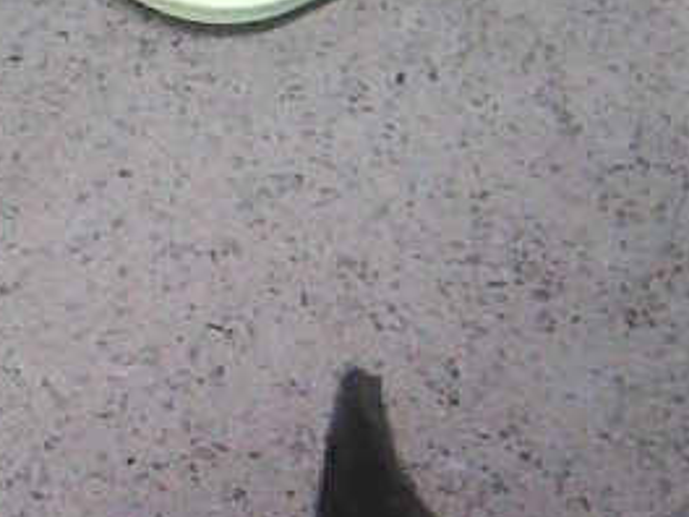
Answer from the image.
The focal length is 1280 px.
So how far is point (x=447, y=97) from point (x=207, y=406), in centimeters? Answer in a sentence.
It comes to 9.6 centimetres.

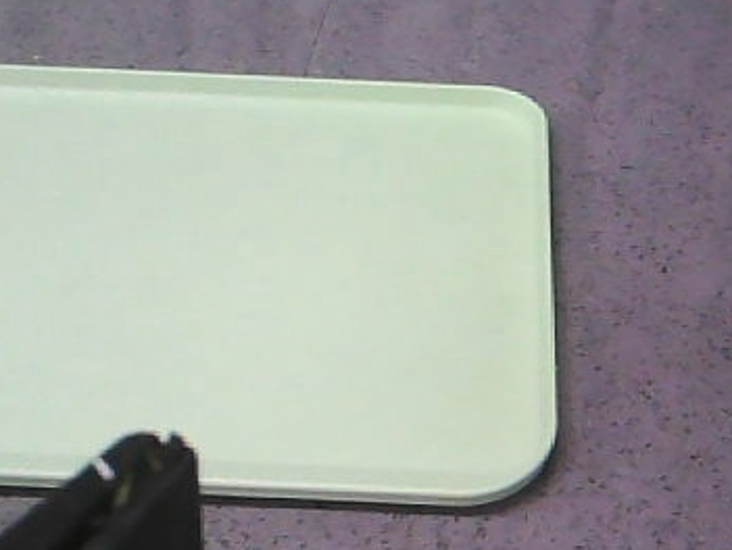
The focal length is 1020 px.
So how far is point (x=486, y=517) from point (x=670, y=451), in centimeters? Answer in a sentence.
It comes to 7.3 centimetres.

